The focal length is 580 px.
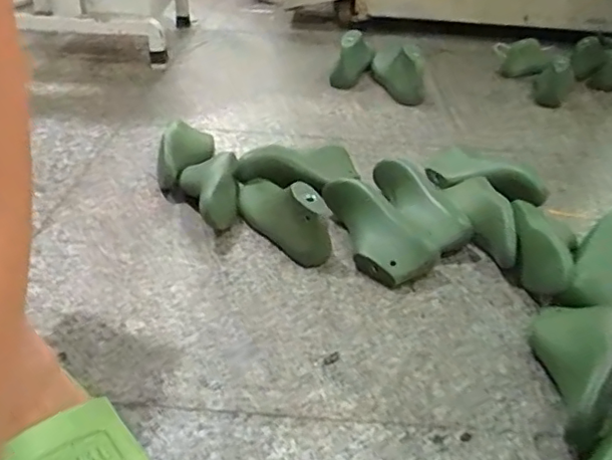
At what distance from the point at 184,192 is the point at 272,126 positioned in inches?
10.97

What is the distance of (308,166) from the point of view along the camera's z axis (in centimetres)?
83.1

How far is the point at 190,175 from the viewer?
0.817 metres

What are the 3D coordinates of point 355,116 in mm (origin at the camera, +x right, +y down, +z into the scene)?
(99, -227, 1158)

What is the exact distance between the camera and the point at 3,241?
13.2 centimetres

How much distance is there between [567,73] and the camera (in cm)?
132.6

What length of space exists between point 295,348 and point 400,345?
0.112 metres

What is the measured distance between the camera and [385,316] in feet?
2.133

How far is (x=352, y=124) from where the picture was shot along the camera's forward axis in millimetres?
1146

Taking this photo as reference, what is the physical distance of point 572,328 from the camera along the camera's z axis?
0.628 m

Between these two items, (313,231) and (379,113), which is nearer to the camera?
(313,231)

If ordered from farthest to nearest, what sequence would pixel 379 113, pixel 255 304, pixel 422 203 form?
pixel 379 113, pixel 422 203, pixel 255 304

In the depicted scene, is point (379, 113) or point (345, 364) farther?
point (379, 113)

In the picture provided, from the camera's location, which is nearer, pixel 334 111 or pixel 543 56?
pixel 334 111

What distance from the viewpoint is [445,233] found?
711mm

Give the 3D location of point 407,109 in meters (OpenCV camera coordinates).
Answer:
(0.202, -0.238, 1.154)

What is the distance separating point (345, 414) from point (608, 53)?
131.7 cm

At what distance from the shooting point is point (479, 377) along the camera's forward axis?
58.9cm

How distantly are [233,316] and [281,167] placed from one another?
270 millimetres

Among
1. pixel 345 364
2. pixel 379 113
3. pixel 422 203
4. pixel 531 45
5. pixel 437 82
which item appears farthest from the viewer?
pixel 531 45

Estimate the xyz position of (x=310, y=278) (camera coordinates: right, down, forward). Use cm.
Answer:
(0.5, 5.8, 69.3)

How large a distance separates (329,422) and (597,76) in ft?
4.473

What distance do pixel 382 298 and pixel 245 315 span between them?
0.523 feet
